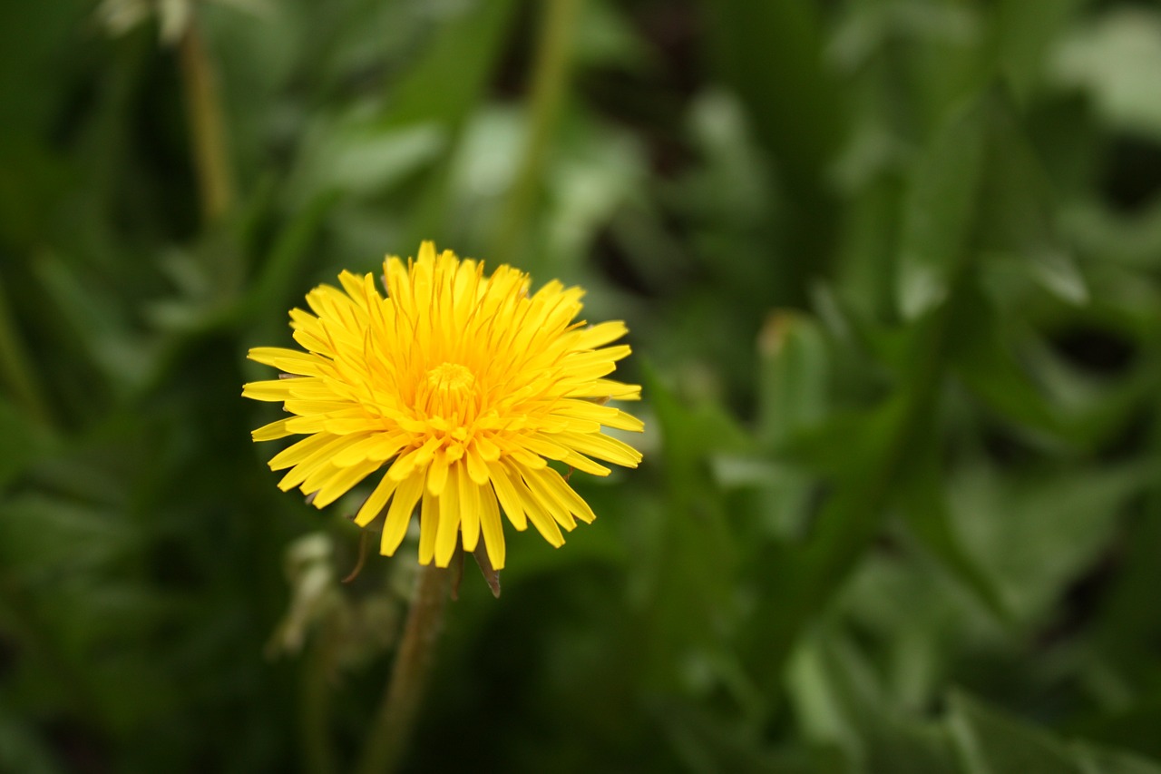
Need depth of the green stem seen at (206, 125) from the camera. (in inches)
9.4

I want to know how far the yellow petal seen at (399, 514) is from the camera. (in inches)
6.4

